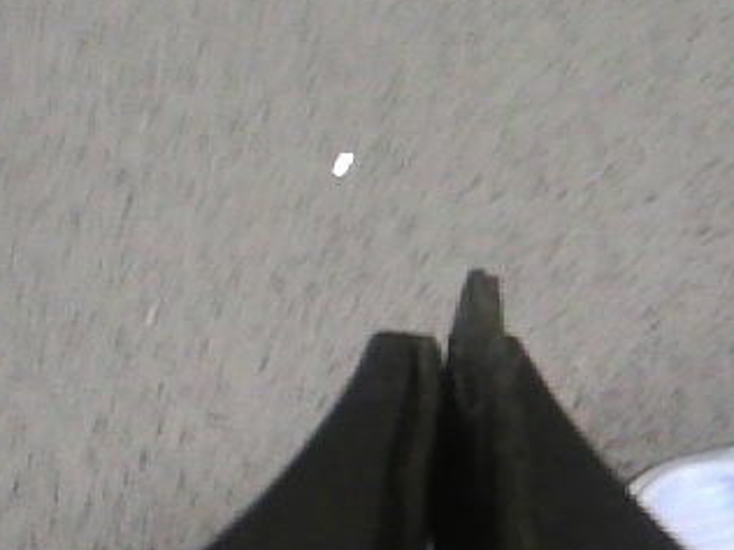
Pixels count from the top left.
Of point (x=131, y=460) and point (x=396, y=490), the one farther from the camera is point (x=131, y=460).
Between point (x=449, y=532) and point (x=124, y=326), the greater distance from the camera belongs to point (x=124, y=326).
The distance between the lens and point (x=217, y=520) is 35.7 centimetres.
Point (x=456, y=279) lies at roughly 39.5 centimetres from the camera.
